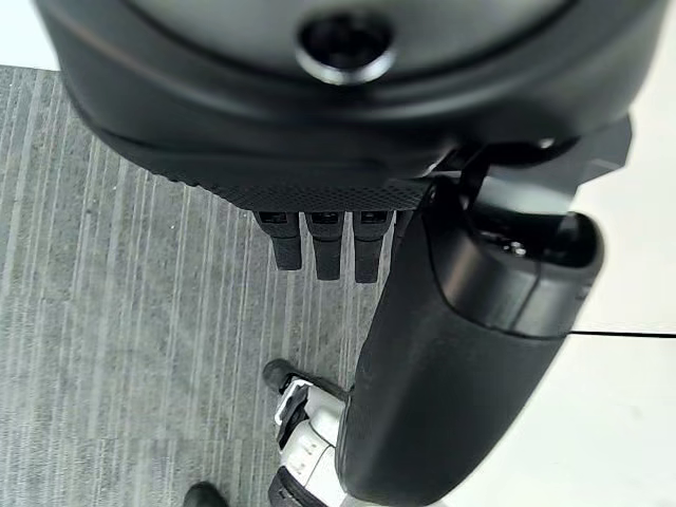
From this vantage point, how far off is the surface at <295, 318>?
Answer: 24.7 inches.
camera to the surface at <465, 54> longer than camera to the surface at <517, 411>? True or false?
Answer: False.
Please report the distance between the lens and the surface at <125, 222>.
Answer: 23.0 inches.
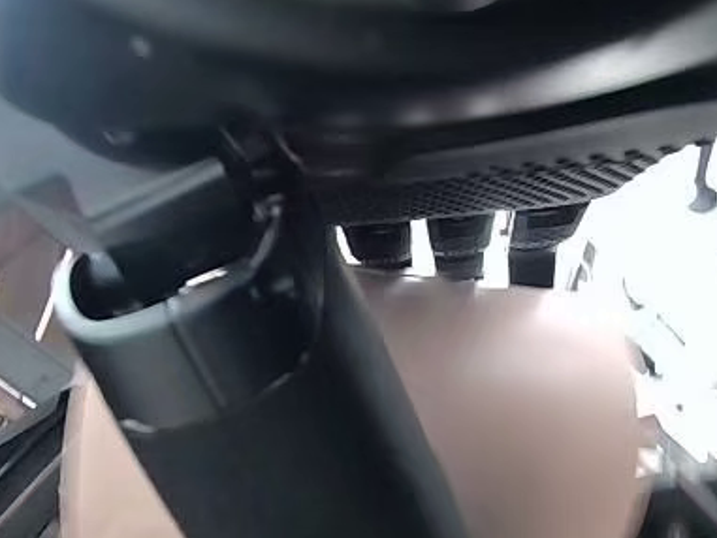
From this vantage point, how far off is the surface at <437, 181>?
Answer: 2.7 inches.
Please report the distance between the lens and the surface at <111, 254>.
Answer: 2.3 inches.
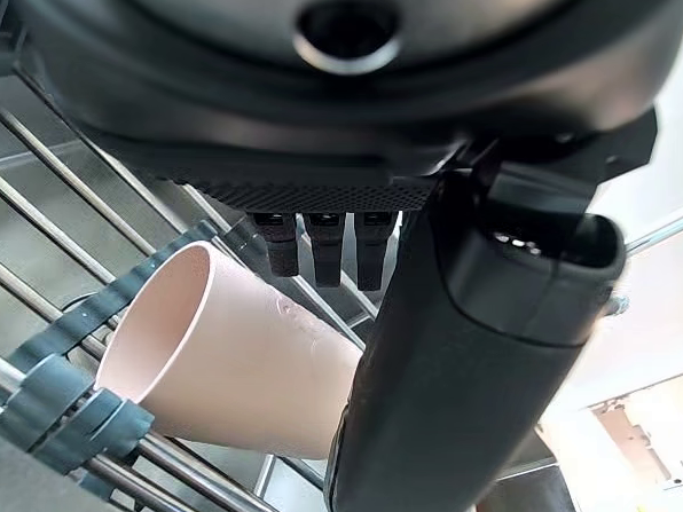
From this vantage point, how far off is the surface at <118, 97>?
Answer: 2.0 inches.
Please report the distance between the lens and the surface at <552, 377>.
Answer: 2.5 inches.
